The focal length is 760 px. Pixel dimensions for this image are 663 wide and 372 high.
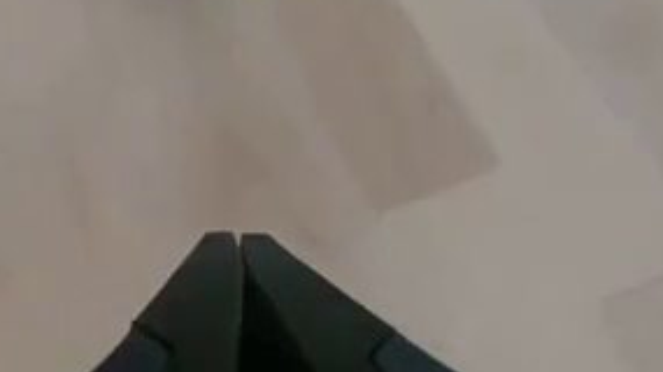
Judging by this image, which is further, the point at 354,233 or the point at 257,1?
the point at 257,1

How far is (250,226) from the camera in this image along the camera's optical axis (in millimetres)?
245

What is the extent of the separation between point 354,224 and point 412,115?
4.7 cm

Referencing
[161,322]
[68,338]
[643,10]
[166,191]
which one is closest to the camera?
[161,322]

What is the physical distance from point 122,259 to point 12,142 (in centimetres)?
5.9

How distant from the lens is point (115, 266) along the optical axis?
0.233 meters

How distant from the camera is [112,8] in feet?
0.902

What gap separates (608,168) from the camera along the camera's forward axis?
271mm

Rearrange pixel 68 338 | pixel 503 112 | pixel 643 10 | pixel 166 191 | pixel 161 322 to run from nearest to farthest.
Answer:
pixel 161 322
pixel 68 338
pixel 166 191
pixel 503 112
pixel 643 10

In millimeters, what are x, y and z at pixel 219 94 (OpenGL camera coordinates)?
(-40, 33, -265)

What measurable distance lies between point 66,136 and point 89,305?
0.202 feet

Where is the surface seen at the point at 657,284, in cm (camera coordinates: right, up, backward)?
(9.6, -2.9, -25.5)

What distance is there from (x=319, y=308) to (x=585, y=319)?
182 mm

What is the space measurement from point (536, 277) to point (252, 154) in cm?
9.6

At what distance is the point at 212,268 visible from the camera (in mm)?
91

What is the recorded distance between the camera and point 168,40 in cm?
27.2

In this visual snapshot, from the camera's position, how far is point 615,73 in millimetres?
288

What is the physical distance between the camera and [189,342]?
0.070 metres

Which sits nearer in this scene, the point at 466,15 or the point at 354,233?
the point at 354,233

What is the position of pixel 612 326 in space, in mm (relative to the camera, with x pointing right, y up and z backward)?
(80, -41, -247)

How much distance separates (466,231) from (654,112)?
8.3 centimetres

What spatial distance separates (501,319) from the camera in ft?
0.797

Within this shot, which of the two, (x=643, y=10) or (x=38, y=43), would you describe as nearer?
(x=38, y=43)
